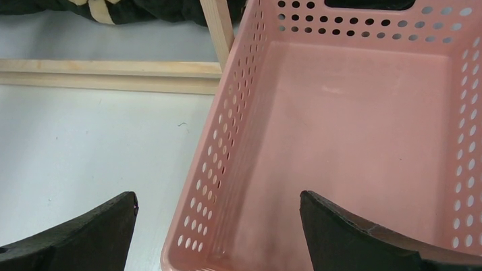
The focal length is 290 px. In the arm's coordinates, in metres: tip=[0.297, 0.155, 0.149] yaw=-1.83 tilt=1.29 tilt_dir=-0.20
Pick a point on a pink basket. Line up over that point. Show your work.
Pink basket: at (358, 114)
Spot straight below the gripper: (247, 237)
Error right in the image ≈ 0.119 m
Error up in the image ≈ 0.118 m
Image right, in the arm's axes = (cos(yaw), sin(yaw)) = (cos(-1.83), sin(-1.83)) = (-0.256, -0.967)
Image up, in the arm's axes = (-sin(yaw), cos(yaw)) = (0.967, -0.256)
Move = error right * image right + error up * image up = 0.119 * (-0.256, -0.967) + 0.118 * (0.967, -0.256) = (0.084, -0.145) m
Goal = tip + move = (0.297, 0.155) + (0.084, -0.145) = (0.381, 0.010) m
Distance to move = sqrt(0.084^2 + (-0.145)^2) = 0.168 m
Lined up before the move (within 0.02 m)? 0.168 >= 0.02, so no
